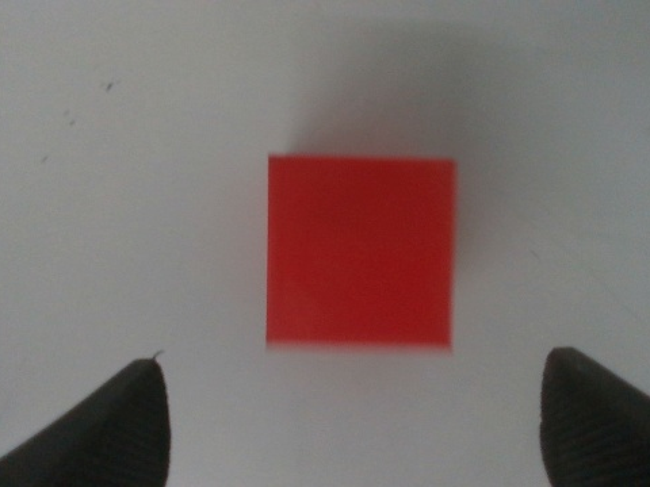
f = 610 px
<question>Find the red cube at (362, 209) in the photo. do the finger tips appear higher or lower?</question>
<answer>lower</answer>
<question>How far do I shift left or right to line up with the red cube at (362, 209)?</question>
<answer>0.3 cm to the right</answer>
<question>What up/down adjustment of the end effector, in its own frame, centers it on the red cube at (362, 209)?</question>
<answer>2.1 cm up</answer>
